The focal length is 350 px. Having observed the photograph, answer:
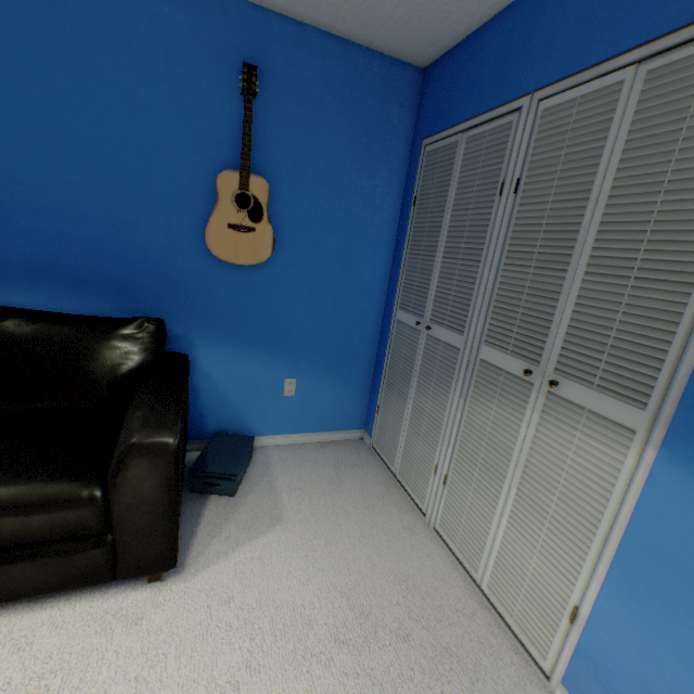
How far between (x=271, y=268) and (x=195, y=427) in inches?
44.7

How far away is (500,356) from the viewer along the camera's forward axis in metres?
1.49

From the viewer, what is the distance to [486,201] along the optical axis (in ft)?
5.24

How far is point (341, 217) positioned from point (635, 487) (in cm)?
190

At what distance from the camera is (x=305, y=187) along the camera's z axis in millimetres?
2049

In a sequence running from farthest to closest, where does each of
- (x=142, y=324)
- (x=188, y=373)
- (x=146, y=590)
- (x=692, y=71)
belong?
(x=188, y=373) > (x=142, y=324) > (x=146, y=590) > (x=692, y=71)

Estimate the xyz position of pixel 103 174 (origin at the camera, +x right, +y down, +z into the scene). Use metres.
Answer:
(-1.20, -0.85, 1.71)

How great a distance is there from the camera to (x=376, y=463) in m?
2.44

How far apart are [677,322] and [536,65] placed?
1127 millimetres

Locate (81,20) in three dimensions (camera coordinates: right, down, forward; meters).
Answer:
(-1.16, -1.44, 1.52)

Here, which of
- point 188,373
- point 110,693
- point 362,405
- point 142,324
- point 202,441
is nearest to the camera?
point 110,693

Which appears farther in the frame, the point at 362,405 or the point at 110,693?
the point at 362,405

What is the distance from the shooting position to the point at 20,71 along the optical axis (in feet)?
4.94

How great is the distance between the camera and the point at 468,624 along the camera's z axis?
1429 mm

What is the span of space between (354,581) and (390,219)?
6.71ft

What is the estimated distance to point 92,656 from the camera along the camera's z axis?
115 cm

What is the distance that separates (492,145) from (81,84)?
189cm

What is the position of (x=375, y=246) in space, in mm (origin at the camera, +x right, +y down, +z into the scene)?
(191, -668, 2311)

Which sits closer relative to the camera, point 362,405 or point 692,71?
point 692,71

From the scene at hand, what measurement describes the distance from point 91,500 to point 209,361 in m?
1.06

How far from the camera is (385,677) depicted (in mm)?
1208

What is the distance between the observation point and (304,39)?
1832 millimetres

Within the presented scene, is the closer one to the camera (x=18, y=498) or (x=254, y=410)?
(x=18, y=498)
